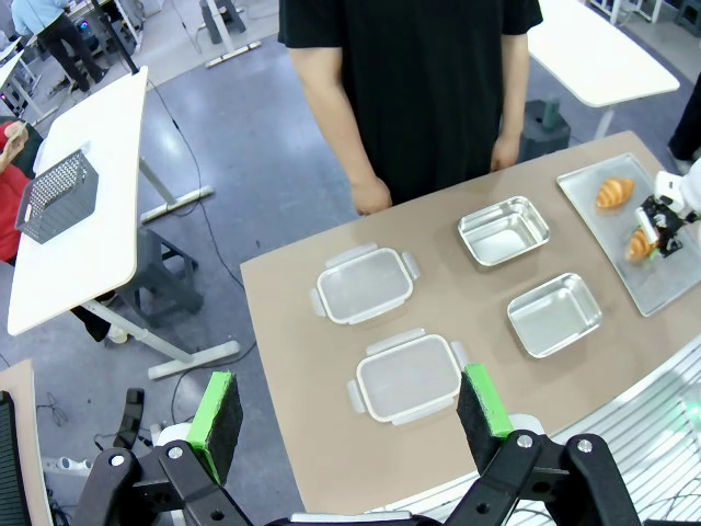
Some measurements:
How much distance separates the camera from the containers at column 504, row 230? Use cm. The depth is 85.3 centimeters.
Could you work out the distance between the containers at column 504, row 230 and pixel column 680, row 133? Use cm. ~200.0 centimeters
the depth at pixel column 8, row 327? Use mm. Pixel column 8, row 327 sits about 950 millimeters away.
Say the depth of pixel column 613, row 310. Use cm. I'd estimate 72.6 centimeters.
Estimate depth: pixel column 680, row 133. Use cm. About 170.0 centimeters from the camera.
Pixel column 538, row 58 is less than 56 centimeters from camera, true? nope
